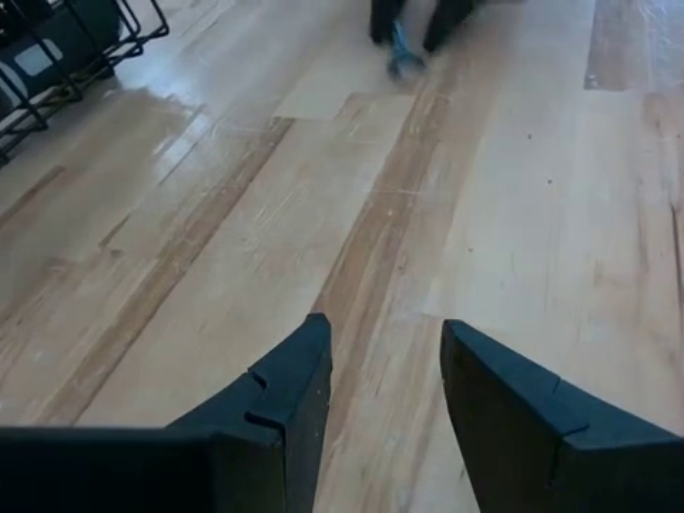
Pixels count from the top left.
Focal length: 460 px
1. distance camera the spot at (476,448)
Estimated at 8.2 centimeters.
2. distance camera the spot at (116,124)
Estimated at 32.7 centimeters.
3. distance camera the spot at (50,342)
Estimated at 20.6 centimeters.
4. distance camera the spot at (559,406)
Estimated at 6.4 centimeters.
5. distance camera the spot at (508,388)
Estimated at 7.0 centimeters.
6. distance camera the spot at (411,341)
Estimated at 17.6 centimeters.
